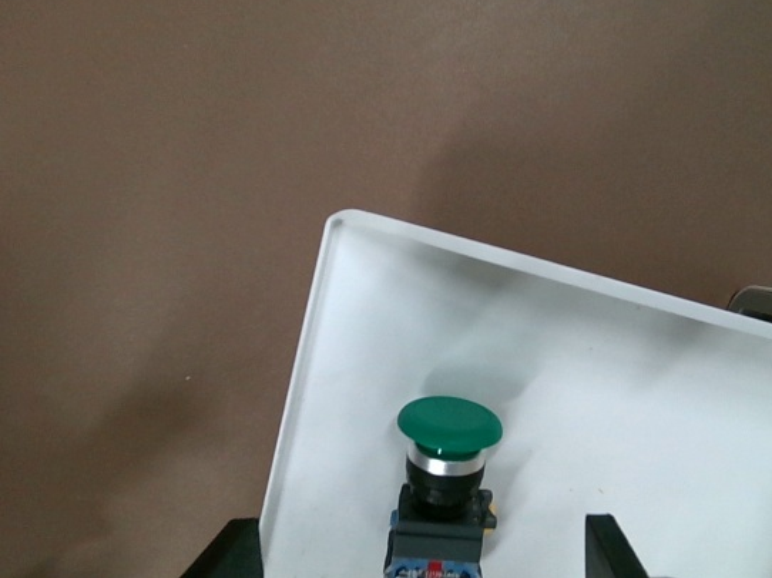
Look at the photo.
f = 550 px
How far would my fingertips travel in a straight line to get to the green-capped push button at pixel 445,501?

~52 millimeters.

